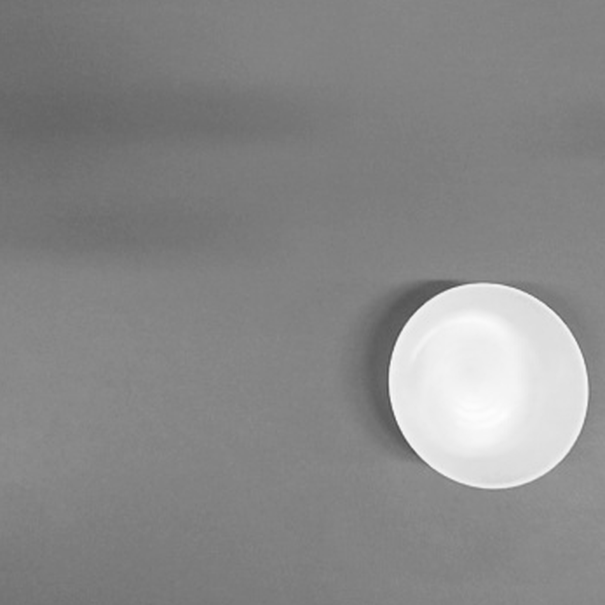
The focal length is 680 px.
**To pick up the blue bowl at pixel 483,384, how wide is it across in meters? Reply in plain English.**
Best guess: 0.123 metres.

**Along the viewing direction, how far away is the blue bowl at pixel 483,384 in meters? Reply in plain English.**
Maybe 0.438 metres.

